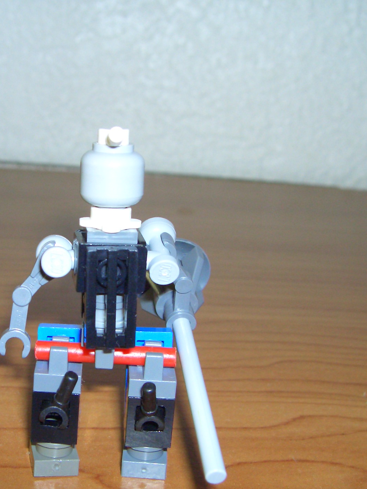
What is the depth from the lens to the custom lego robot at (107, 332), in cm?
13.8
